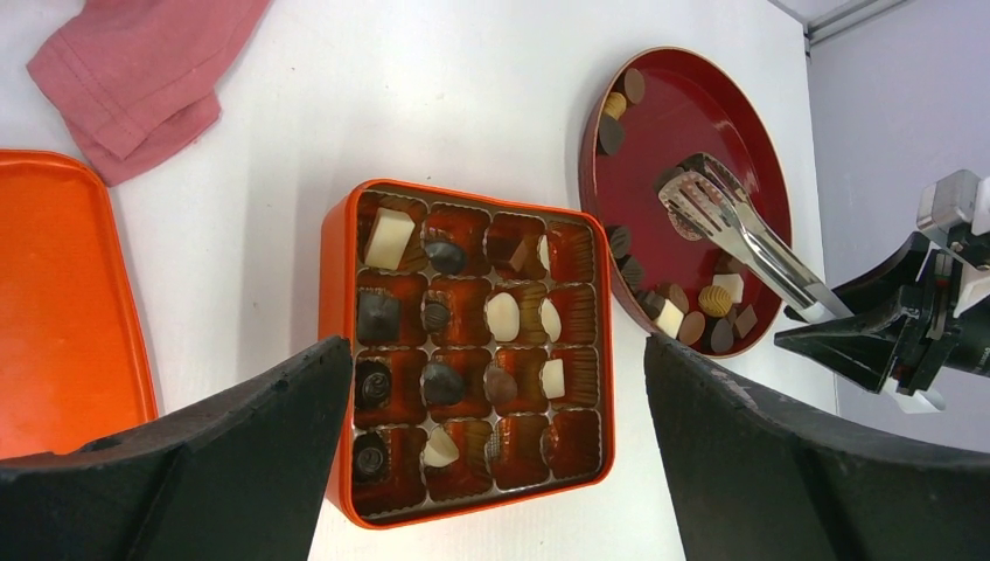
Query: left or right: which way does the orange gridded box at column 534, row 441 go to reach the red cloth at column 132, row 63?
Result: left
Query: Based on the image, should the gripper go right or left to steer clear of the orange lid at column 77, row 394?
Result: right
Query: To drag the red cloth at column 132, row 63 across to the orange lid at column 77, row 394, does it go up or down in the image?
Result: down
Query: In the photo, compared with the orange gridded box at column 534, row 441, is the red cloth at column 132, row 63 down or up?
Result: up
